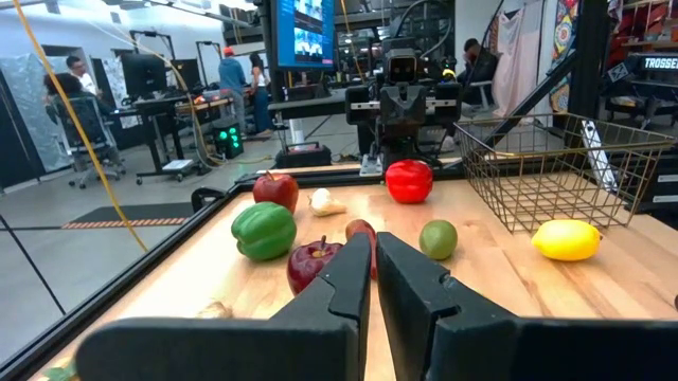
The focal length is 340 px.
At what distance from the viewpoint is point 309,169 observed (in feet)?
3.074

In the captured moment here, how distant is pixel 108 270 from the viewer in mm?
2216

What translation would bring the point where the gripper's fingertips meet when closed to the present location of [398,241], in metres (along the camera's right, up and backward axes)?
(0.006, 0.005, 0.012)

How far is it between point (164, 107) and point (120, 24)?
1819mm

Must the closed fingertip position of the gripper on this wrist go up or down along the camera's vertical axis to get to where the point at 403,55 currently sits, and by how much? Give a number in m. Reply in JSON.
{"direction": "up", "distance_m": 0.245}

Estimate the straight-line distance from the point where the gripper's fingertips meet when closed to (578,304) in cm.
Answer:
33.5

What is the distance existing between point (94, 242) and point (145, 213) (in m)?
0.526

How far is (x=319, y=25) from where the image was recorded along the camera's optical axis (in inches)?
75.22

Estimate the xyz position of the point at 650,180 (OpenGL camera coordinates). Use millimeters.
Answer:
(452, 20, -495)

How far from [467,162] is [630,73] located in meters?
3.808

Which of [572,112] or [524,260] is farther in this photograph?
[572,112]

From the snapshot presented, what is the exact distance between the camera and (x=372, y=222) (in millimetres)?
589

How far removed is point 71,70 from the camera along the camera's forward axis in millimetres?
4261

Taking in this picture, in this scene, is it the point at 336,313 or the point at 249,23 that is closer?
the point at 336,313

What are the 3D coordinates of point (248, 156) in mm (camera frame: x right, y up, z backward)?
(-1224, 496, -4511)

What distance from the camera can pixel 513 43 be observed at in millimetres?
4819

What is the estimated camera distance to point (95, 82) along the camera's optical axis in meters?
4.662

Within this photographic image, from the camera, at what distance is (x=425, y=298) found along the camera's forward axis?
0.215ft

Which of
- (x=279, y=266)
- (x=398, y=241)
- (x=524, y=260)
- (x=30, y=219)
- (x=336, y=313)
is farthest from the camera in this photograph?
(x=30, y=219)

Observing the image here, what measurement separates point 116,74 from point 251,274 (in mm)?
5458

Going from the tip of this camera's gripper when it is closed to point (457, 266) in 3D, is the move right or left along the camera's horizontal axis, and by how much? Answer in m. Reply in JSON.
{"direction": "right", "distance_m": 0.134}

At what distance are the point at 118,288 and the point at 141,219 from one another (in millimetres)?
2874

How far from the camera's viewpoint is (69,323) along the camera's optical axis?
14.74 inches

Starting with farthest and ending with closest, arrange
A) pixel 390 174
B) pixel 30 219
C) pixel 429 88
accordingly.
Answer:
1. pixel 30 219
2. pixel 390 174
3. pixel 429 88

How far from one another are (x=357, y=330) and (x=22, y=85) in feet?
19.506

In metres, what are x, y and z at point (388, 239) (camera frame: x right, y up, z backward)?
(0.013, -0.013, -0.099)
